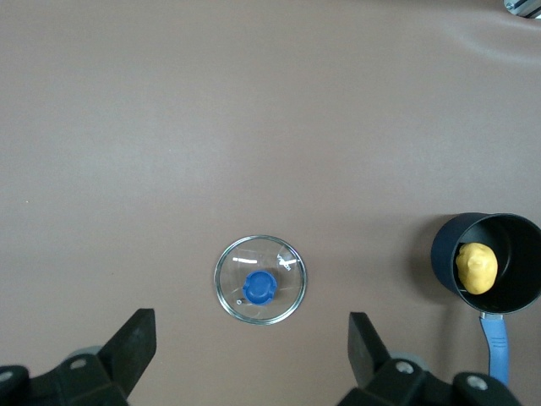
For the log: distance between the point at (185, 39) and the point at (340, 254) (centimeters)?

48.6 cm

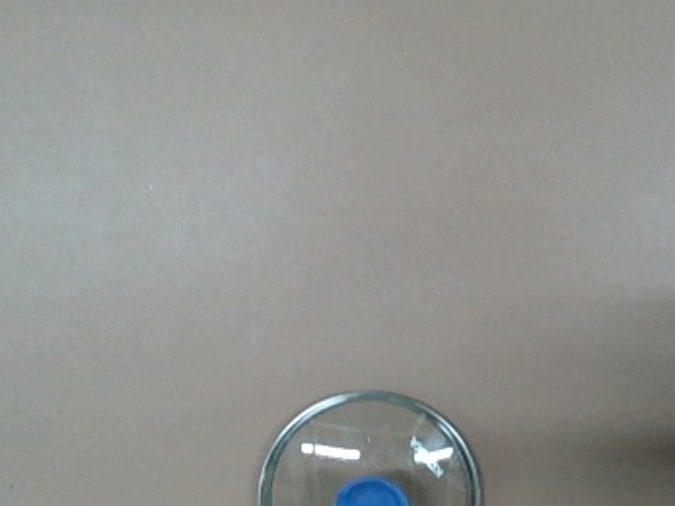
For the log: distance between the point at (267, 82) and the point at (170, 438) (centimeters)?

28.3 cm

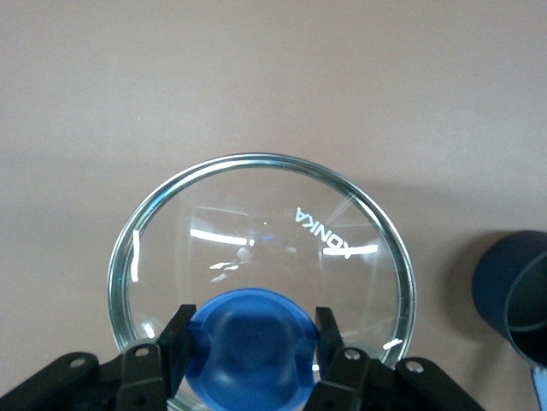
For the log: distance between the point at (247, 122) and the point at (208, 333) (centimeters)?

35.2 cm

